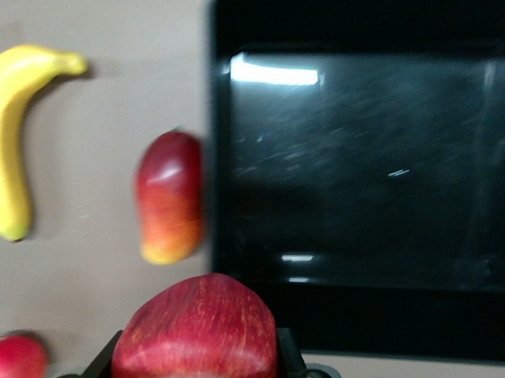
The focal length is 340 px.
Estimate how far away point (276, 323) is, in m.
0.281
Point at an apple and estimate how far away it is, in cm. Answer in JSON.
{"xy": [195, 352], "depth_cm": 11.3}
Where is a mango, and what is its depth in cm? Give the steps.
Location: (171, 198)
Opposite edges: (167, 132), (170, 263)
Apparent size = sqrt((170 - 167)**2 + (263 - 132)**2) = 131 px
Actual size ~ 11.5 cm
Distance = focal length * actual size / apparent size = 340 * 11.5 / 131 = 29.8 cm
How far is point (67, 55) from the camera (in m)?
0.290
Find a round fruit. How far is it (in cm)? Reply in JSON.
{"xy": [0, 367], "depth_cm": 33.6}
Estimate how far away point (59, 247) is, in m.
0.357
